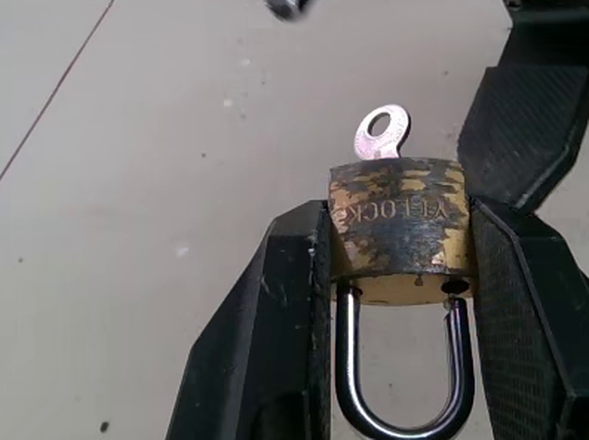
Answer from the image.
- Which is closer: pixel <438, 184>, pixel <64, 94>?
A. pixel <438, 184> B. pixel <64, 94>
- A
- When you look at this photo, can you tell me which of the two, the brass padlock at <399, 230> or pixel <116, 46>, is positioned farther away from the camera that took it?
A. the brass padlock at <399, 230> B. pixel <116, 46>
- B
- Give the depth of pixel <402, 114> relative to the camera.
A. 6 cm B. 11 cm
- B
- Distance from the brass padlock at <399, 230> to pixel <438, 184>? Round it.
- 1 cm
